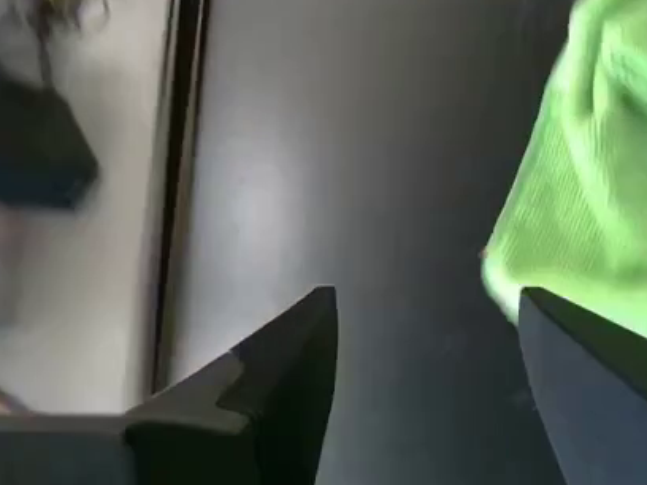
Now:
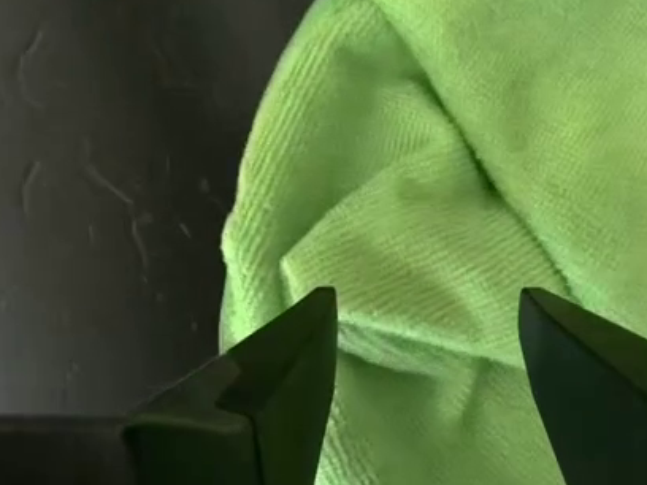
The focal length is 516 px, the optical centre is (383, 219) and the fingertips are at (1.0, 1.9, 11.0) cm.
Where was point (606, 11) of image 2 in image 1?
out of view
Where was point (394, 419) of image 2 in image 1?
[638, 148]
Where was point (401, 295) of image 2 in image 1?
out of view
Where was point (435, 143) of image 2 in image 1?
out of view
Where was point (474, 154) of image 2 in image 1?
out of view
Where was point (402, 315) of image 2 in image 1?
out of view
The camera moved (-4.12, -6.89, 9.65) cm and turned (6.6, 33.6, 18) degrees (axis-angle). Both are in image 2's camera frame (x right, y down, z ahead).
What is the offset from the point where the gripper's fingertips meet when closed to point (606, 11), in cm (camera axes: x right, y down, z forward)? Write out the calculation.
Match in image 1: out of view, so can't triangulate
Estimated depth ≈ 13.9 cm
Right of the camera = (x − centre x) × depth ÷ focal length = (606 − 383) × 13.9 ÷ 516 = 6.0 cm
Down from the camera = (y − centre y) × depth ÷ focal length = (11 − 219) × 13.9 ÷ 516 = -5.6 cm
Offset = (right, down, depth) − fingertips = (6.0, -5.6, 13.9) − (1.0, 1.9, 11.0) = (5.0, -7.5, 2.9) cm
Between the fingers? no
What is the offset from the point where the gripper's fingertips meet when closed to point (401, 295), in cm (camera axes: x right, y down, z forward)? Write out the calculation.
Match in image 1: out of view, so can't triangulate
Estimated depth ≈ 12.2 cm
Right of the camera = (x − centre x) × depth ÷ focal length = (401 − 383) × 12.2 ÷ 516 = 0.4 cm
Down from the camera = (y − centre y) × depth ÷ focal length = (295 − 219) × 12.2 ÷ 516 = 1.8 cm
Offset = (right, down, depth) − fingertips = (0.4, 1.8, 12.2) − (1.0, 1.9, 11.0) = (-0.6, -0.1, 1.2) cm
Between the fingers? maybe
